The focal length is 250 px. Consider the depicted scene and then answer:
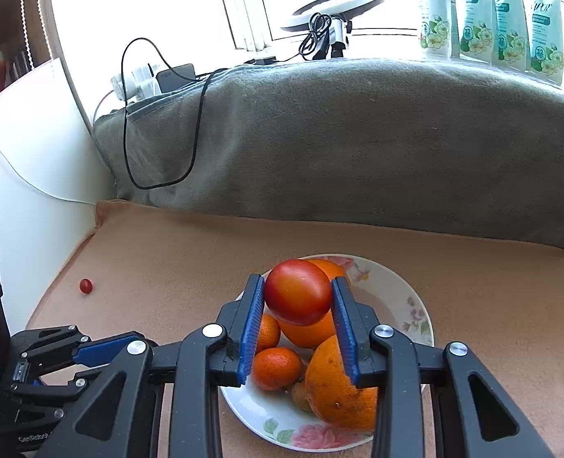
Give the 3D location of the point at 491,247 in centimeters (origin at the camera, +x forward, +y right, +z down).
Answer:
(21.2, 23.2, 2.4)

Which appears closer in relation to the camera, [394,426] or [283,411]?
[394,426]

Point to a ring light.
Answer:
(334, 3)

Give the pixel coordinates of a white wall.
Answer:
(25, 156)

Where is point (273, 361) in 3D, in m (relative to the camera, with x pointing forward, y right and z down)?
(0.173, -0.007, 0.100)

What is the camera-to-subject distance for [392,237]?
26.3 cm

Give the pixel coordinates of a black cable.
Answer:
(125, 123)

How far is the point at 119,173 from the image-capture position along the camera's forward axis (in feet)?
1.447

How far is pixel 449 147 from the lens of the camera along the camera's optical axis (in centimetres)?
17.4

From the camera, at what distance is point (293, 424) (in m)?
0.150

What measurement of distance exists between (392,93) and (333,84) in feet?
0.162

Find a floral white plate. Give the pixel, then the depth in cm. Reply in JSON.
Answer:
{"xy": [413, 308], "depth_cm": 18.6}

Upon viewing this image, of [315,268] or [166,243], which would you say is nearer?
[315,268]

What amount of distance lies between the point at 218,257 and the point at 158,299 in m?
0.100

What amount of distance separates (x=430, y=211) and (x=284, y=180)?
0.157 metres

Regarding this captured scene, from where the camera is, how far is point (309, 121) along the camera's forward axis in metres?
0.206

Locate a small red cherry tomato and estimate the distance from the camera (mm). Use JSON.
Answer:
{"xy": [86, 286], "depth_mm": 326}

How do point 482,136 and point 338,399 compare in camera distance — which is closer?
point 338,399

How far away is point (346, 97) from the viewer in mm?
182

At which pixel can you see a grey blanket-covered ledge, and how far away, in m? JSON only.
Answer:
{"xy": [375, 143], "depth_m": 0.200}

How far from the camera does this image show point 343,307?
9.5 cm

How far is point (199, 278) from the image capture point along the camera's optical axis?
0.304 meters

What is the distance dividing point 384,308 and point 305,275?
0.432 feet
